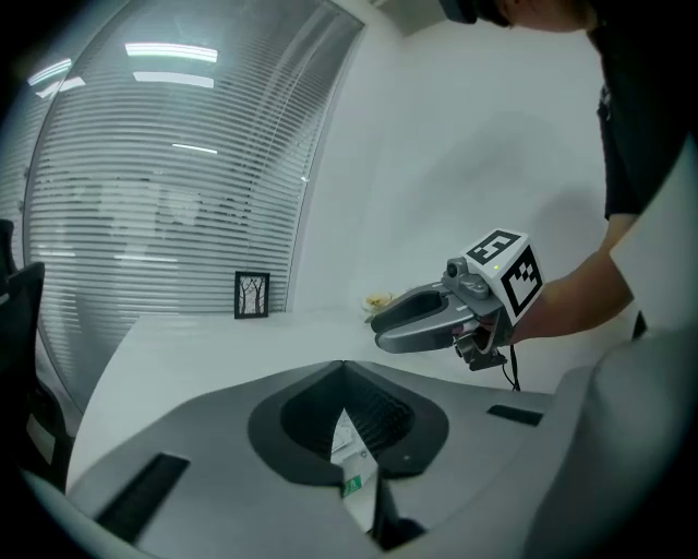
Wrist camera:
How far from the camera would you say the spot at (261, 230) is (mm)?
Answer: 510mm from the camera.
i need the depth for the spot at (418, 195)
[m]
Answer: Depth: 0.529m.
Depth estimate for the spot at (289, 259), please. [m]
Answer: The depth is 0.600m.
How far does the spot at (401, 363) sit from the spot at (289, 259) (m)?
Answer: Somewhere around 0.514m.
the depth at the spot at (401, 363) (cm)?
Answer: That's 40.5cm.
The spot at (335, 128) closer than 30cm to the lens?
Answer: No
